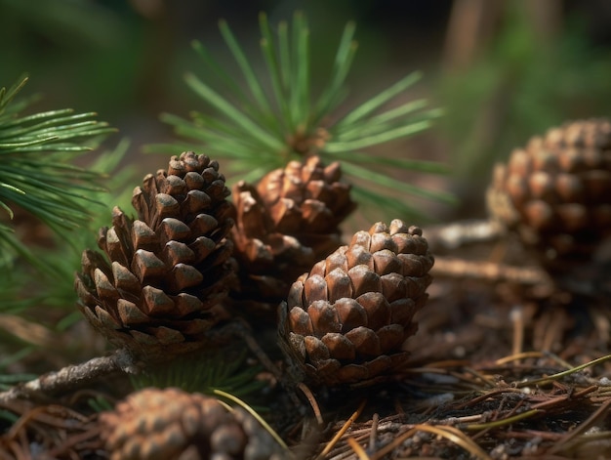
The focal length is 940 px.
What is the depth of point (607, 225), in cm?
33.7
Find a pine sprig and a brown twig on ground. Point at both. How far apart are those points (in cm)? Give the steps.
Pine sprig: at (304, 115), depth: about 33.0 cm
Brown twig on ground: at (490, 271), depth: about 36.3 cm
Gap across the image: about 9.1 cm
Depth gap = 36.3 - 33.0 = 3.3 cm
Total distance = sqrt(gap across the image^2 + depth gap^2) = sqrt(9.1^2 + 3.3^2) = 9.7 cm
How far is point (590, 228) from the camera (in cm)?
33.7
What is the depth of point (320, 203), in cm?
28.5
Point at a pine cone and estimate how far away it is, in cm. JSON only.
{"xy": [163, 263], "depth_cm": 25.7}
